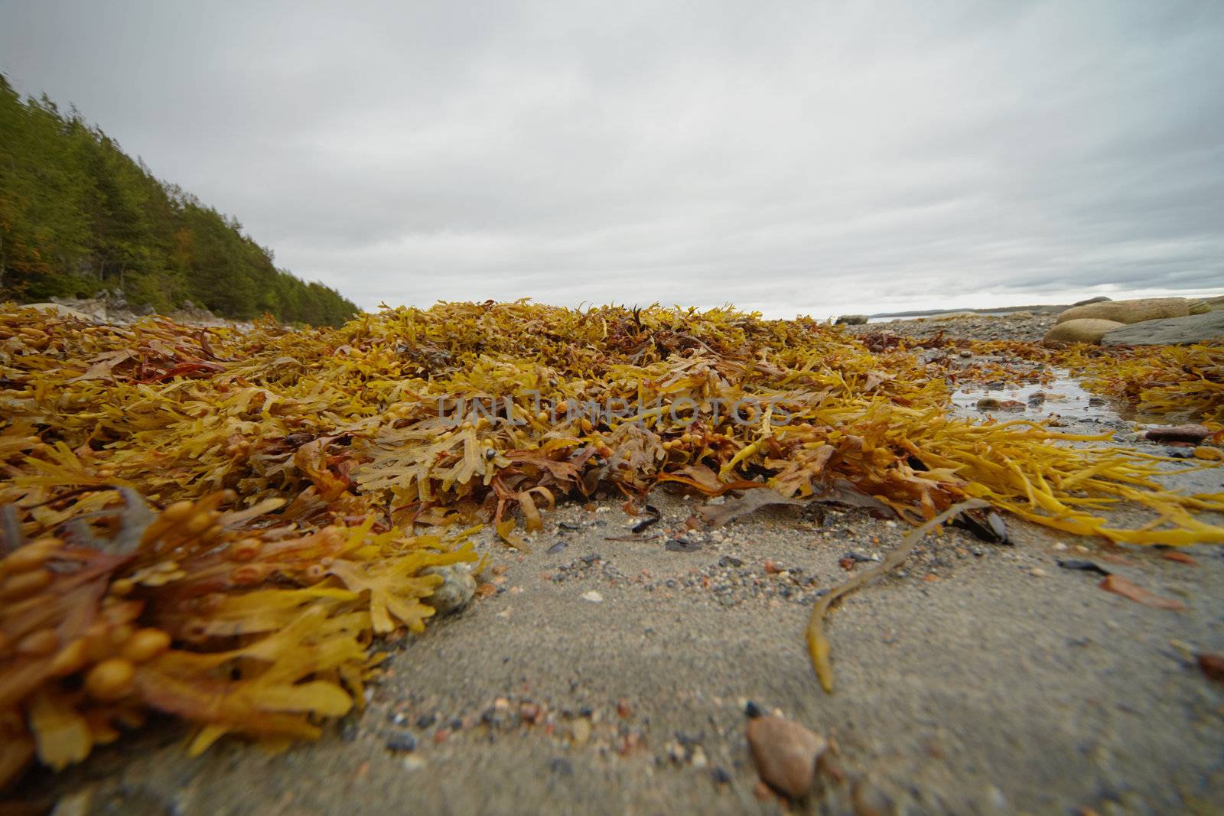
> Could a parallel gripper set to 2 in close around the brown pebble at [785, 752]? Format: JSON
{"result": true}
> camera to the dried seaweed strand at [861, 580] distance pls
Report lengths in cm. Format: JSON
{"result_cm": 30.8}
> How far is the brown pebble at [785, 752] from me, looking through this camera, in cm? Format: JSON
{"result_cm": 22.2}
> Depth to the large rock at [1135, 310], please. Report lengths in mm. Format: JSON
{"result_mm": 2434}
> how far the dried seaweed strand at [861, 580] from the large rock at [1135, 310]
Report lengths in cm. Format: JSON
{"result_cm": 321.2}
